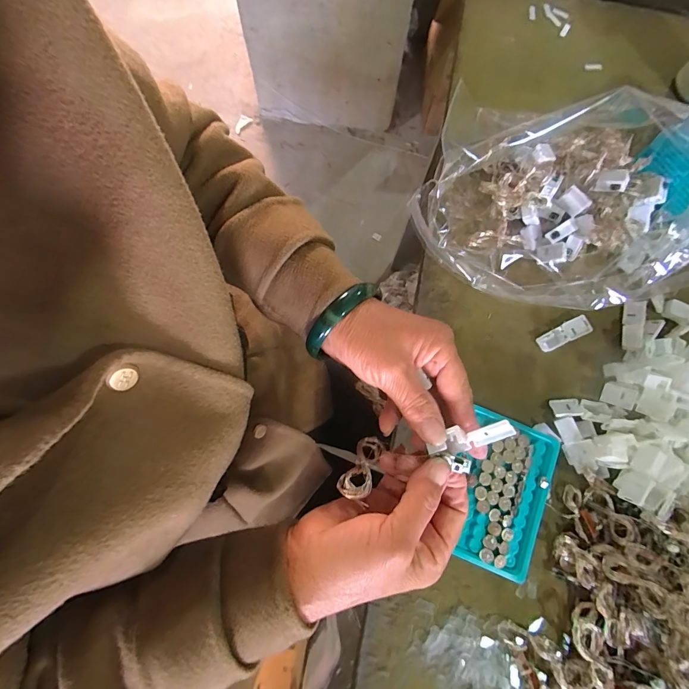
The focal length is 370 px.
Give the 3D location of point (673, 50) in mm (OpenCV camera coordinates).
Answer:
(421, -376, 471)

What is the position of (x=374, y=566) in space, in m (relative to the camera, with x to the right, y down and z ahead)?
(0.017, 0.124, 0.206)

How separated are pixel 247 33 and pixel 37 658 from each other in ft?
4.15

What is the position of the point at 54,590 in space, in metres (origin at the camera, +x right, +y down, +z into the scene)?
(-0.119, 0.101, 0.152)

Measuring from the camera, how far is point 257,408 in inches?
14.37

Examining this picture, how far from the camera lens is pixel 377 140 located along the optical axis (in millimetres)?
1218

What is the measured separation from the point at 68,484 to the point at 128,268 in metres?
0.11

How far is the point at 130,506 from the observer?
17.9 cm

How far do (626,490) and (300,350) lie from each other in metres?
0.38

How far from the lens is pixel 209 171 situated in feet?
0.92

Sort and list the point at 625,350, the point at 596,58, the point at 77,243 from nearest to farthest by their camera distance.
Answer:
the point at 77,243, the point at 625,350, the point at 596,58

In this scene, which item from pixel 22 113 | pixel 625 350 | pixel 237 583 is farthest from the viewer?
pixel 625 350

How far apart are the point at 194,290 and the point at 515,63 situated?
0.52 meters

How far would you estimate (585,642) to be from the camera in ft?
1.02

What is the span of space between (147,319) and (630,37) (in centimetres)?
65.7

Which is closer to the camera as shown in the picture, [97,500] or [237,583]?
[97,500]

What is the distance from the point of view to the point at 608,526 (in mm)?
333

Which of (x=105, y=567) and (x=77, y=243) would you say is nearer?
(x=77, y=243)

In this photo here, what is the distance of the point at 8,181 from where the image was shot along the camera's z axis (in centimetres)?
15.3

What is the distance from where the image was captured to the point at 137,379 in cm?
20.2

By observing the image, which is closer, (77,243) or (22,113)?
(22,113)

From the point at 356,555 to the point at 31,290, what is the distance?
8.37 inches

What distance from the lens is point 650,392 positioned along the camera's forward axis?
1.132 feet
